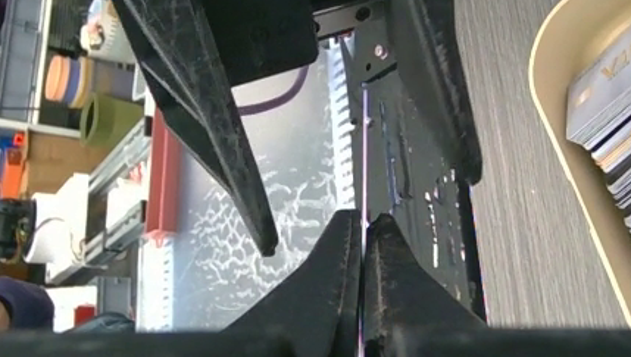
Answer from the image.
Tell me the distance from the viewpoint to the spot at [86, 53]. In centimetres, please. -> 351.0 centimetres
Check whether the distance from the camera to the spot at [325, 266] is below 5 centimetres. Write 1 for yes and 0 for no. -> 0
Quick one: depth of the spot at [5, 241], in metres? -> 1.038 metres
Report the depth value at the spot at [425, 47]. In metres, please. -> 0.178 metres
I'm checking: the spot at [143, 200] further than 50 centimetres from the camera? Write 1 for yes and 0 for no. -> 1
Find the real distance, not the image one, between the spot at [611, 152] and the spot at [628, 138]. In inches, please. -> 0.4 inches
